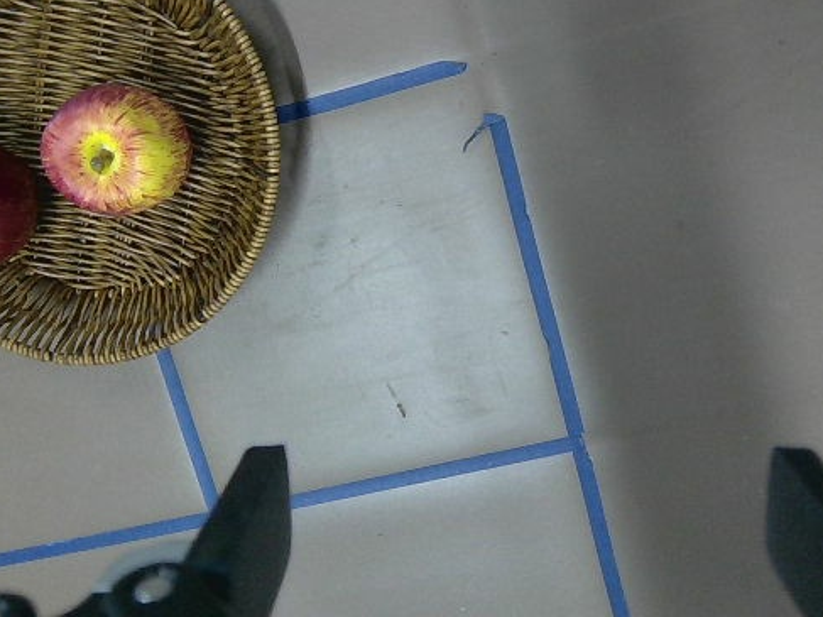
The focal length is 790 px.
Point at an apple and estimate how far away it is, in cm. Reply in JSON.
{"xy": [114, 144], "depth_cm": 38.5}
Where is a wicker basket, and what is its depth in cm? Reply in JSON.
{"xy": [31, 7], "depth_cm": 42.1}
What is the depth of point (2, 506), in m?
0.490
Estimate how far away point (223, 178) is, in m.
0.428
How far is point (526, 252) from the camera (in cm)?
43.0
